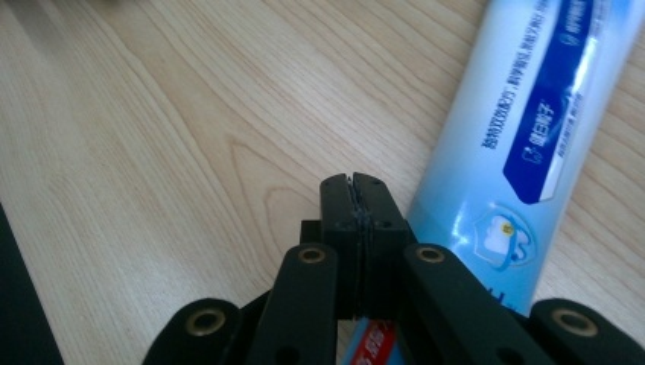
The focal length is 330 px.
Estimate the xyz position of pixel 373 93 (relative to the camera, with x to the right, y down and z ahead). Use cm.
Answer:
(2.2, -3.7, 14.0)

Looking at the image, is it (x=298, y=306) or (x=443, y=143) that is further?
(x=443, y=143)

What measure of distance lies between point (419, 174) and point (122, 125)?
5.42 inches

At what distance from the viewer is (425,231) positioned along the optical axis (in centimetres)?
8.6

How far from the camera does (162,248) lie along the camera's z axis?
133 millimetres

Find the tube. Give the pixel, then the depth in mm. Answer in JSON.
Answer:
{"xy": [524, 128], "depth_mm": 98}

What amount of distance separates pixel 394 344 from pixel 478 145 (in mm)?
64

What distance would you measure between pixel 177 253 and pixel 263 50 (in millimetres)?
99

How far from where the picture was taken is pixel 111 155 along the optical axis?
0.152 m

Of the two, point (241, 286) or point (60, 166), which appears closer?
point (241, 286)

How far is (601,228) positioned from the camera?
10.9 centimetres

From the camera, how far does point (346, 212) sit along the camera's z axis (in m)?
0.083

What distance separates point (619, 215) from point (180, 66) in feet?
0.624

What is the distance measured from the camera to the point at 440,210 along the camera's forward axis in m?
0.086

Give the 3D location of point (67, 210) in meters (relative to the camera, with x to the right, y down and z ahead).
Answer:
(-0.113, 0.013, 0.146)

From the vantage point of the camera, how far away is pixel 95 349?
124 mm

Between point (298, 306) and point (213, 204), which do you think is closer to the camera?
point (298, 306)

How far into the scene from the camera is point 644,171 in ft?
0.368
